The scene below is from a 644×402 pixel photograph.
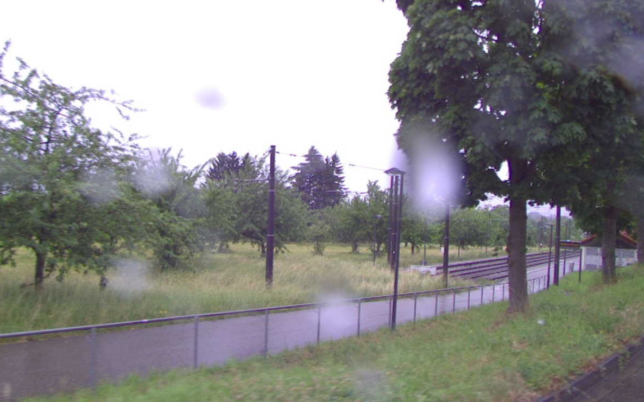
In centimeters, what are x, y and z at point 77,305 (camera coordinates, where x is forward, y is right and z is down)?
(1184, -561, 231)

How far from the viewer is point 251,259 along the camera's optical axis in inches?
1283

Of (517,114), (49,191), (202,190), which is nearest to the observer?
(517,114)

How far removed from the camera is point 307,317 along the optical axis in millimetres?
16188

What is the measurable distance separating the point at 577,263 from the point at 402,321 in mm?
41763

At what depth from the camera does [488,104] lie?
326 inches

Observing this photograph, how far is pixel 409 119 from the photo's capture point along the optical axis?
10072mm

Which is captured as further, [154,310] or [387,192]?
[387,192]

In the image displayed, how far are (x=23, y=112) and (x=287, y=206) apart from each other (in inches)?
1047

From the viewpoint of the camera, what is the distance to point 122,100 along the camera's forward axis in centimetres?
1448

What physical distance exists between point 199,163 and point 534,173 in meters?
25.2

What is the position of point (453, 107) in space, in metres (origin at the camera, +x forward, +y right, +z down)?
(8.50, 1.97, -1.36)

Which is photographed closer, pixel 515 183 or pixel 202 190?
pixel 515 183

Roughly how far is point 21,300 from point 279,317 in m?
7.06

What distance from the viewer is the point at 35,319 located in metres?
11.0

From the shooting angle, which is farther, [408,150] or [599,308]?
[408,150]

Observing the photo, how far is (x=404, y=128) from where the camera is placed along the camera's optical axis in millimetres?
9983

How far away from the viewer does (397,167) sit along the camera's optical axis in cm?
1547

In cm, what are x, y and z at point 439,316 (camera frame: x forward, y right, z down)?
(1868, 392, 377)

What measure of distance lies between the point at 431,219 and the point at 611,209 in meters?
48.6

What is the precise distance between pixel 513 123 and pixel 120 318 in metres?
9.40

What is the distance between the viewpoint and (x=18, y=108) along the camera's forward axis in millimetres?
15079

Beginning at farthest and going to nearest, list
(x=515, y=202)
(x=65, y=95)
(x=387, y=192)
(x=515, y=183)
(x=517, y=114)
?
(x=387, y=192)
(x=65, y=95)
(x=515, y=202)
(x=515, y=183)
(x=517, y=114)
